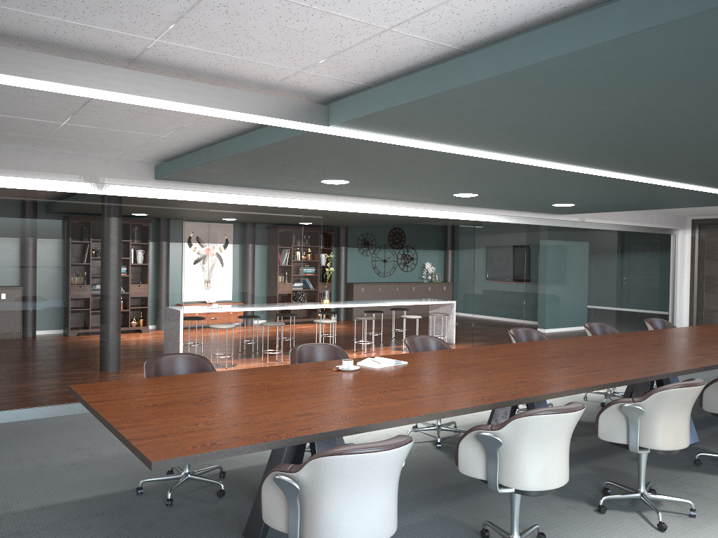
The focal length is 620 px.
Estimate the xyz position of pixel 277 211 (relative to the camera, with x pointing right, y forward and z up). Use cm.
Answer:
(-83, 635, 59)

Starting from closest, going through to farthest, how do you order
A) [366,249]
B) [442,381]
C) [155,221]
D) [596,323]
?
[442,381] → [155,221] → [596,323] → [366,249]

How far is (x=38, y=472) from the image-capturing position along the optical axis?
12.7ft

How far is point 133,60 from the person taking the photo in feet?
8.66

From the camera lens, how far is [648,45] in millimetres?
1904

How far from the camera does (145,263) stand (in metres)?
5.60

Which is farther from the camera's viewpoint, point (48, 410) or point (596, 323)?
point (596, 323)

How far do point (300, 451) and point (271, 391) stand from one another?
16.8 inches

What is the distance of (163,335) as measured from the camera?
5708mm

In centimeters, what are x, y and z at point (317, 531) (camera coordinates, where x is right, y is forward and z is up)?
(-14, 206, -87)

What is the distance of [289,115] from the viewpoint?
119 inches

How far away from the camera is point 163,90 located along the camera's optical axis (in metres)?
2.67

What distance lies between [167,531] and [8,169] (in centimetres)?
330

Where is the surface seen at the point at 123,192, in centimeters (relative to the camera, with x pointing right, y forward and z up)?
(-207, 546, 67)

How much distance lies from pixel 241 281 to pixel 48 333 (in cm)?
177

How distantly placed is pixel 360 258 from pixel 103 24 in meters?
11.9

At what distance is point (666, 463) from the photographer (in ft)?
13.9

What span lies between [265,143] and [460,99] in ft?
5.00

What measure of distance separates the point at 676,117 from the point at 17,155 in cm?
465

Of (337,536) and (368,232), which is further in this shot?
(368,232)

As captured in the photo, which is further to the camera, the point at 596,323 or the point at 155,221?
the point at 596,323

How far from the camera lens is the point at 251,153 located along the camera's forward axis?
4005 mm

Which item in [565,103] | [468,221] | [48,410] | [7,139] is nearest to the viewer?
[565,103]
